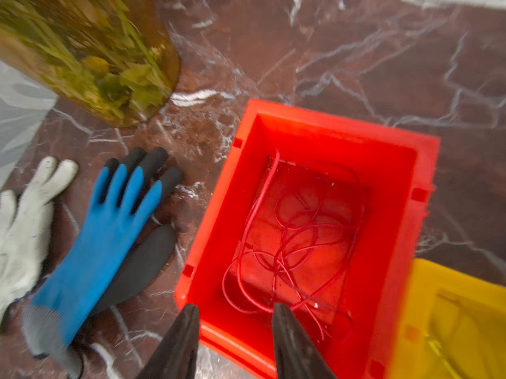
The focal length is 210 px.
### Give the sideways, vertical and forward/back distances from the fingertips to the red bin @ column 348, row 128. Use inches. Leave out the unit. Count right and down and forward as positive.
(2.9, -2.4, 3.1)

